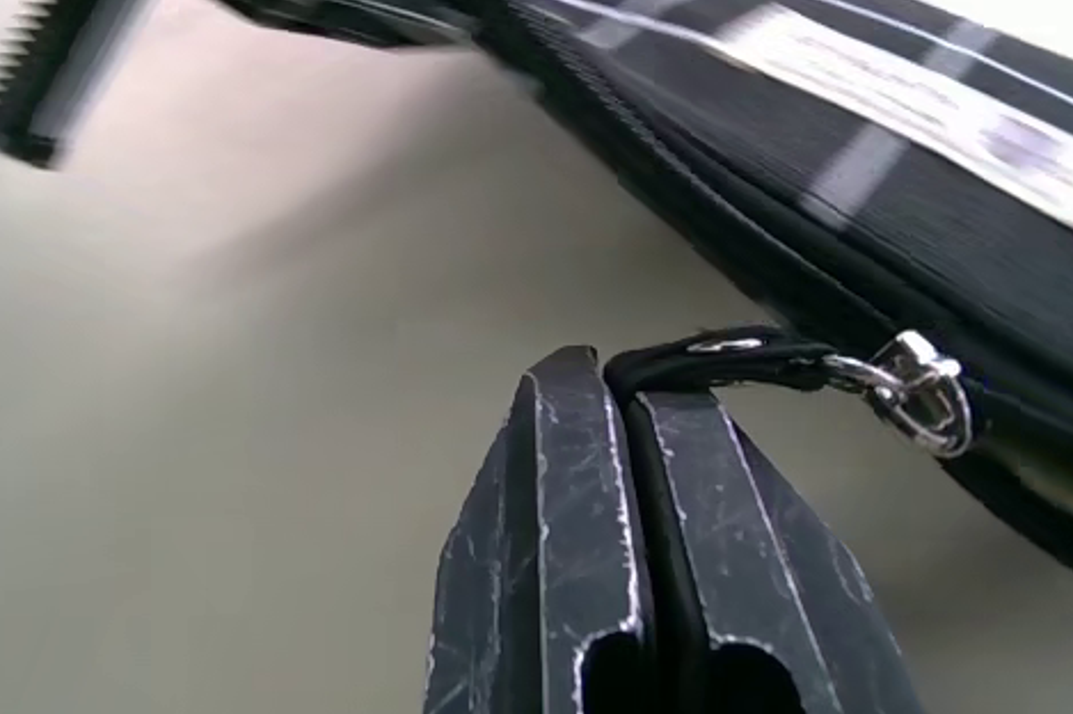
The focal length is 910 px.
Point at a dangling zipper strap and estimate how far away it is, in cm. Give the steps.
Location: (913, 387)
Opposite edges: (655, 347), (968, 401)
Apparent span = sqrt((968 - 655)^2 + (401 - 347)^2) = 318 px
Actual span ≈ 3.0 cm
Distance from the camera = focal length * actual span / apparent span = 910 * 3.0 / 318 = 8.6 cm
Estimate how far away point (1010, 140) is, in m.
0.12
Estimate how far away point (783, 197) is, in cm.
10.0
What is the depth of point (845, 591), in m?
0.06
